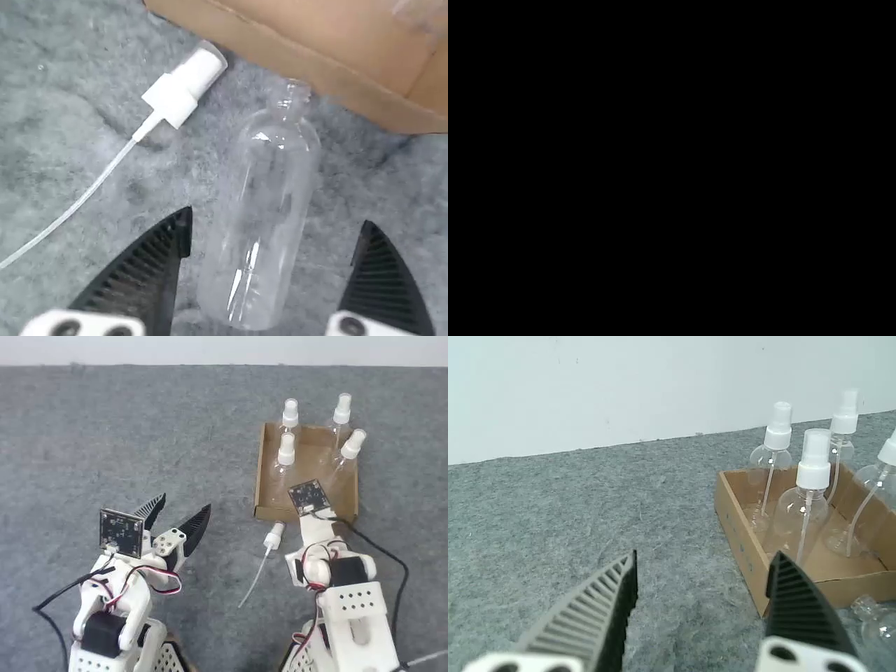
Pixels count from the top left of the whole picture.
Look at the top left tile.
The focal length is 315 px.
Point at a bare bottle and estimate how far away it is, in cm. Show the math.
Position in the image: (273, 169)
Opposite edges: (218, 194), (305, 216)
Span in the image = √((305 - 218)² + (216 - 194)²) = 90 px
Actual span ≈ 4.9 cm
Depth = focal length · actual span / span in the image = 315 · 4.9 / 90 = 17.1 cm
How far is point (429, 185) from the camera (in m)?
0.17
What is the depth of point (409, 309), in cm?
8.0
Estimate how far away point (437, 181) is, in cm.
17.4
